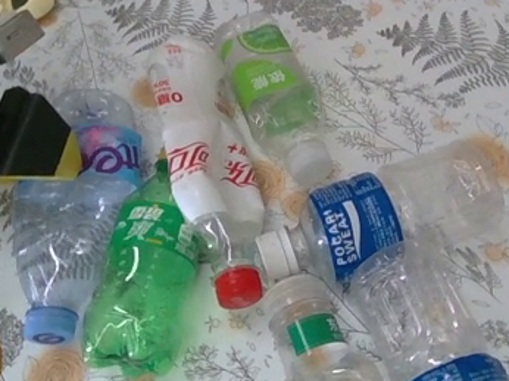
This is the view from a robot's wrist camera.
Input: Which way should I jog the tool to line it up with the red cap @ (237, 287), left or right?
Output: Looks like left.
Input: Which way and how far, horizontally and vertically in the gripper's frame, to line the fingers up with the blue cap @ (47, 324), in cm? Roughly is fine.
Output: The gripper should go 14 centimetres left and 20 centimetres down.
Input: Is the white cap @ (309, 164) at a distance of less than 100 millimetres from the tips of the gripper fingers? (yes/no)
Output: No
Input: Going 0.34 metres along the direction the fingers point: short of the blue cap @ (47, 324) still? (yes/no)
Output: No
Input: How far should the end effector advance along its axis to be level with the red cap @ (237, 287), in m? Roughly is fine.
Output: The red cap @ (237, 287) is 0.21 metres ahead.
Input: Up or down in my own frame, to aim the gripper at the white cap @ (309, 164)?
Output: You'd move down.
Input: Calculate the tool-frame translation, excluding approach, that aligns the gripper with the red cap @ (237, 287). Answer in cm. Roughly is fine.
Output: To line the gripper up with the red cap @ (237, 287) in its own frame, it should move 2 centimetres left and 18 centimetres down.
